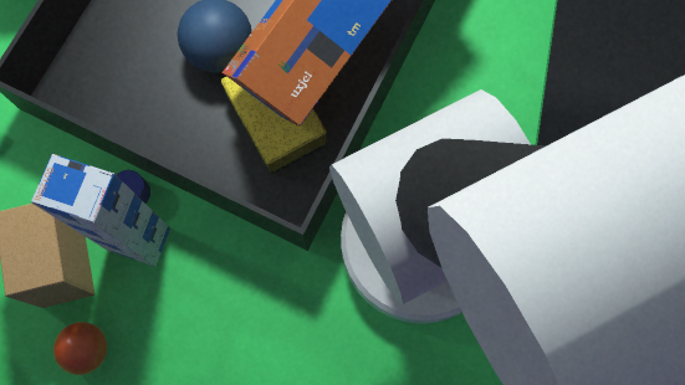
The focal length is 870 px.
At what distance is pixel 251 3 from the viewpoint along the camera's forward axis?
32.19 inches

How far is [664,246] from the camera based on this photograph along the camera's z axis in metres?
0.27

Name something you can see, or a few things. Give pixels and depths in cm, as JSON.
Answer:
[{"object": "ball", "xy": [213, 34], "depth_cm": 74.2}]

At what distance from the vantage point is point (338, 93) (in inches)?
31.30

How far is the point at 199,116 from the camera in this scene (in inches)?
31.16

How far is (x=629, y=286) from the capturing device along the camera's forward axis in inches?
10.48

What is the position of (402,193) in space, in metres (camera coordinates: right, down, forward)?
(0.036, 0.000, 0.520)

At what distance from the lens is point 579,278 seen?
0.27 meters

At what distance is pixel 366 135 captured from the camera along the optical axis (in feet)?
2.58

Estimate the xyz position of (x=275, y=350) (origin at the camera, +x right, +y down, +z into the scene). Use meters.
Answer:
(-0.057, 0.134, 0.744)

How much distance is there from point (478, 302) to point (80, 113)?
1.856ft

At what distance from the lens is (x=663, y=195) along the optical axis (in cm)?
27.3
